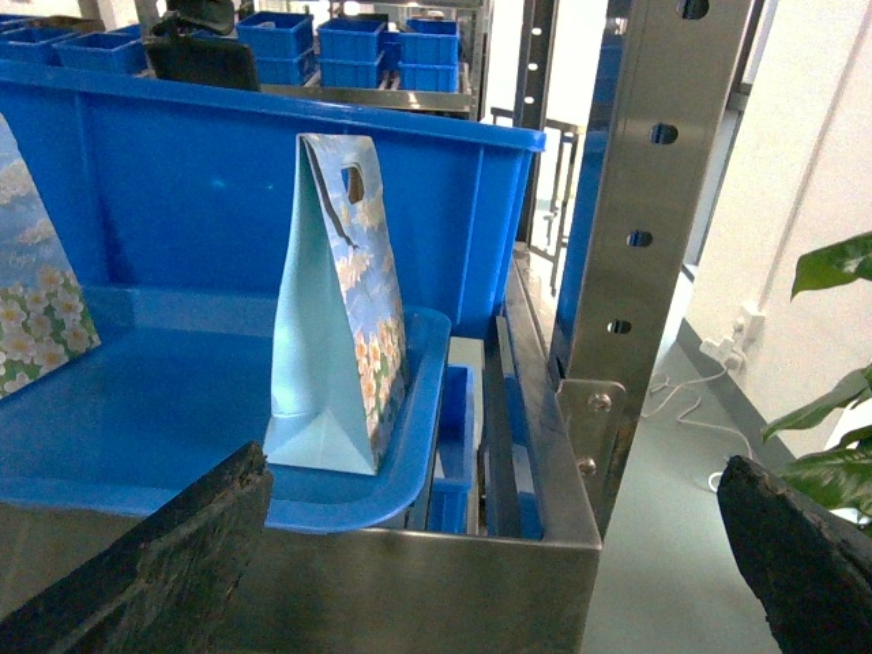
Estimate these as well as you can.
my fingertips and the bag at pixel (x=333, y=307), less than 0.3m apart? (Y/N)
Y

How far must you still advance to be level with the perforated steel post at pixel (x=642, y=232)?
Roughly 18.4cm

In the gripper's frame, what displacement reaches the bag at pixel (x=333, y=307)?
Left: 5.9cm, down: 3.7cm, forward: 13.8cm

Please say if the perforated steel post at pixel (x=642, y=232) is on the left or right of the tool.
Right

